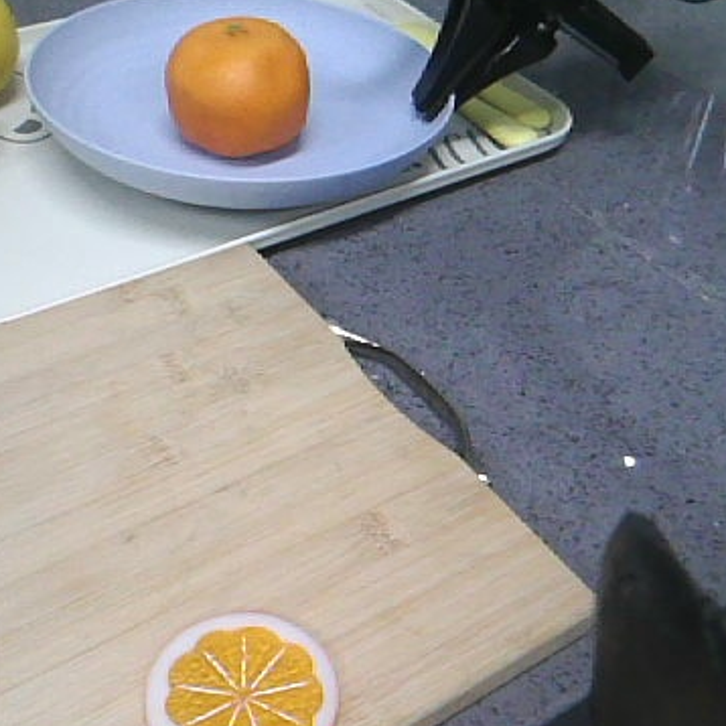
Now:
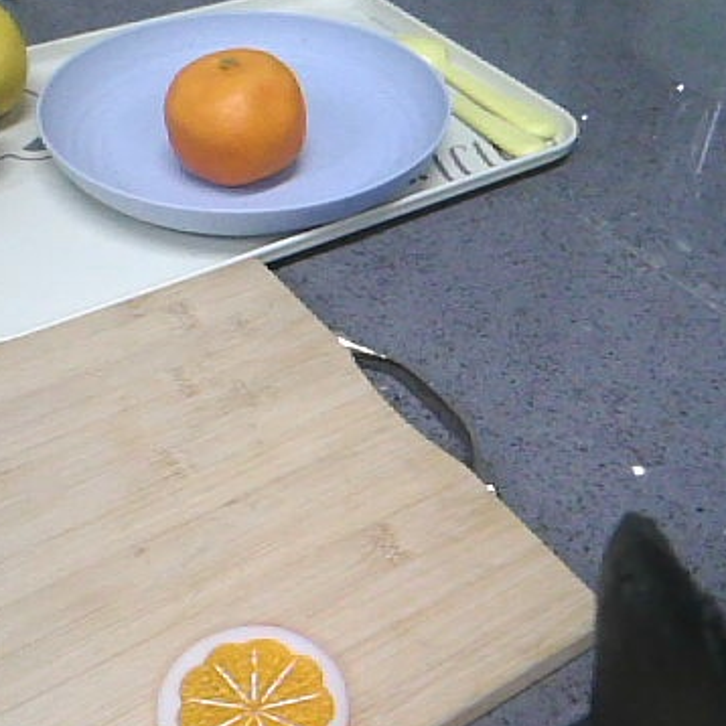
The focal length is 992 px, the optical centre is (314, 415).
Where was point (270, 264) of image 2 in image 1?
[263, 251]
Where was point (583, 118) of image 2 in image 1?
[577, 109]
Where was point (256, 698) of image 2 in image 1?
[245, 685]
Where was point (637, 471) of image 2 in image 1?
[628, 462]
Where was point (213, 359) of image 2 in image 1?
[205, 346]
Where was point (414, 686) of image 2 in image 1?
[404, 674]
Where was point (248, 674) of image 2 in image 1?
[237, 661]
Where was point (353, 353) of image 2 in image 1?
[345, 341]
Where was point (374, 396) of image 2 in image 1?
[366, 384]
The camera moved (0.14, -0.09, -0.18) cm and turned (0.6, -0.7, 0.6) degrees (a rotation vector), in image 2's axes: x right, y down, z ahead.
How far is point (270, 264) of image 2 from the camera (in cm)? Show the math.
Match in image 1: (263, 251)
Lens distortion: small
Corrected for the turn = (263, 251) rotated by (-0.6, 0.7, -0.6) degrees = (274, 262)
Parallax in x = 274 - 270 = 4 px, too small to triangulate
Depth ≈ 49.5 cm
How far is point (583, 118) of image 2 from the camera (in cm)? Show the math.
Match in image 1: (577, 109)
Lens distortion: small
Corrected for the turn = (577, 109) rotated by (-0.6, 0.7, -0.6) degrees = (586, 117)
Parallax in x = 586 - 583 = 3 px, too small to triangulate
Depth ≈ 60.2 cm
